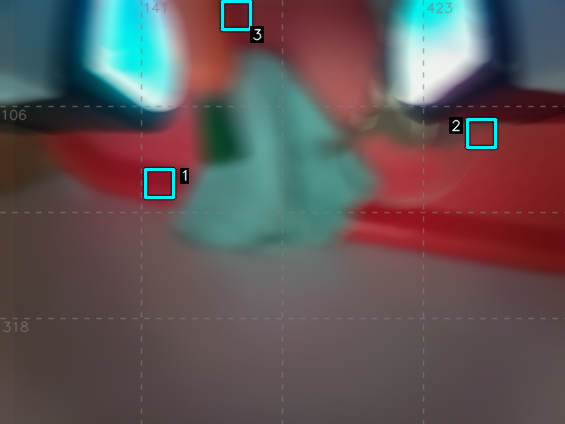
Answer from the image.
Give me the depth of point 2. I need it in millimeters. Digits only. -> 158
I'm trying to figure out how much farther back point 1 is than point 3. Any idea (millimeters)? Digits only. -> 44
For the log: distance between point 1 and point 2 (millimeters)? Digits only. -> 208
